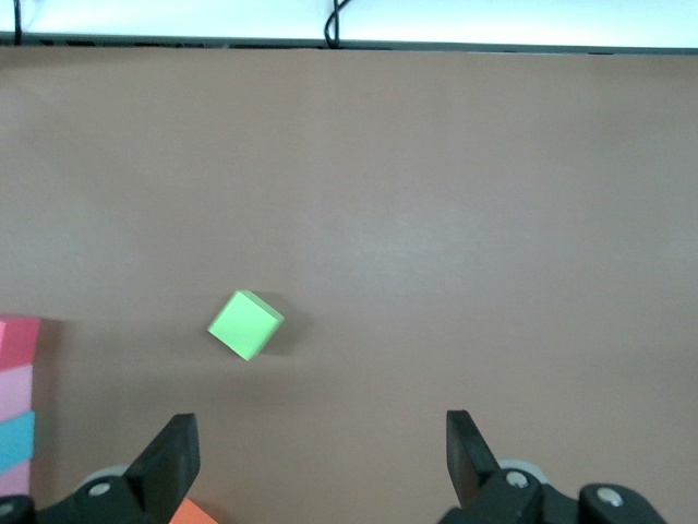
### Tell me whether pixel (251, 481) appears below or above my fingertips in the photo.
Below

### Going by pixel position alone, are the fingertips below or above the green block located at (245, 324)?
Below

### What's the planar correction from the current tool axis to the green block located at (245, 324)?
11.1 centimeters to the left, 5.0 centimeters down

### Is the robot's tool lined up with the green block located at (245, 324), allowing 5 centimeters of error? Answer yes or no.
No

